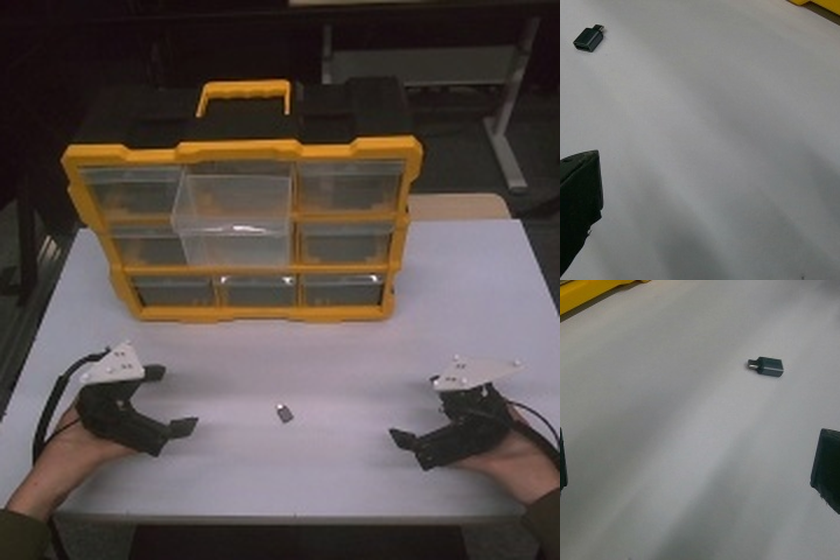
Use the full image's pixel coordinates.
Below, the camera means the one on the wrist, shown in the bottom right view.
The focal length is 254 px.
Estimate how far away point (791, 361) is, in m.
0.219
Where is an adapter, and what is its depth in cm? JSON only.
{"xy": [766, 365], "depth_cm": 19.9}
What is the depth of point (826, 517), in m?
0.144
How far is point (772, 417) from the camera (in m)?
0.181
